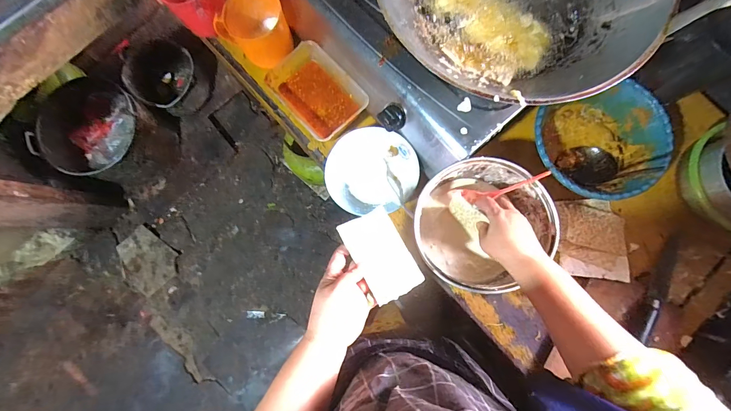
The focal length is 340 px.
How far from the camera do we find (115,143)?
114.4 cm

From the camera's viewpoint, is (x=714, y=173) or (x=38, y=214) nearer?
(x=714, y=173)

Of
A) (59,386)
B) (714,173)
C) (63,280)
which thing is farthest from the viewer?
(63,280)

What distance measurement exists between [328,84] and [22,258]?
51.55 inches

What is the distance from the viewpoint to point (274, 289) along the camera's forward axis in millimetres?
1286

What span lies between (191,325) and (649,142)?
1.413 meters

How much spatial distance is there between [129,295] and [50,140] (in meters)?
0.594

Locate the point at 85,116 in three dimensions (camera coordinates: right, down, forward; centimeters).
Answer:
(-103.4, -32.8, 126.6)

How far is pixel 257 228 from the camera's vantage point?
132.0cm

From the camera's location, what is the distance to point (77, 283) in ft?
4.291

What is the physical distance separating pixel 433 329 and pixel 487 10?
675mm

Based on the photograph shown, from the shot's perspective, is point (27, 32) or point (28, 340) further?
point (28, 340)

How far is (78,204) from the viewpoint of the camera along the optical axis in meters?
1.123

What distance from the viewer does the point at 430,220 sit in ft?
1.968

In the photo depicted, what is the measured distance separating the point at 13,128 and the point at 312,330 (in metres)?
1.335

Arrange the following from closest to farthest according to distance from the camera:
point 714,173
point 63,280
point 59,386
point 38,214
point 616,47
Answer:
point 616,47 < point 714,173 < point 38,214 < point 59,386 < point 63,280

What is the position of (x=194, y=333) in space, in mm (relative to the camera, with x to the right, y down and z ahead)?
(-624, 465, 1248)

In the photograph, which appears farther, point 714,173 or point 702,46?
point 714,173

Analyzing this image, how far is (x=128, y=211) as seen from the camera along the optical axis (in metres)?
1.308

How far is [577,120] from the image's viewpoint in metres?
0.634

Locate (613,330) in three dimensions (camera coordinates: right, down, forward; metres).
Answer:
(0.263, 0.133, 0.364)

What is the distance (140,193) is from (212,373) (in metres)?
0.719

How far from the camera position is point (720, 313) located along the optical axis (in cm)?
58.2
